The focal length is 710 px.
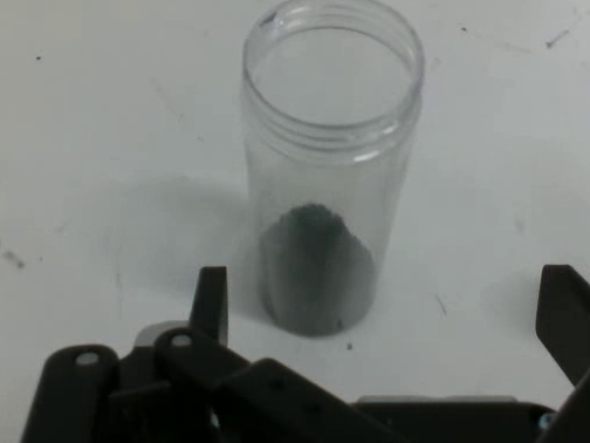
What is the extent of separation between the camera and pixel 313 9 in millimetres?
241

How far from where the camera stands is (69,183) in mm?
425

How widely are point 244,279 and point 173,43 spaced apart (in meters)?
0.19

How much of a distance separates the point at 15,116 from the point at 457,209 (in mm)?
282

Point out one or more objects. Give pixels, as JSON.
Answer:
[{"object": "clear open jar", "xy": [331, 161]}]

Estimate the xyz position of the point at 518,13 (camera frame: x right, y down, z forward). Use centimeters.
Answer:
(15.2, -14.2, 49.1)

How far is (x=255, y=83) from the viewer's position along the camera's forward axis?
23.1 cm

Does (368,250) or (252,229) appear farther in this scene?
(252,229)

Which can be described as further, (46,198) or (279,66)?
(46,198)

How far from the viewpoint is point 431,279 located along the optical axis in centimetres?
39.1

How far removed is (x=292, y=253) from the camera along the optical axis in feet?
0.95

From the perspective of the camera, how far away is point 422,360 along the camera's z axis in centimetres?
36.8

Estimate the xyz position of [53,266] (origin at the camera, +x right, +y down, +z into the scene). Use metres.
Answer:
(-0.136, 0.025, 0.397)

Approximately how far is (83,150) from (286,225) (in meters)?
0.21

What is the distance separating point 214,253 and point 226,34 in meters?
0.17

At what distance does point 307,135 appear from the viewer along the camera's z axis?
22.4 cm

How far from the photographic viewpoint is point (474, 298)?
0.39m

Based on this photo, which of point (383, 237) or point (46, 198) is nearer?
point (383, 237)
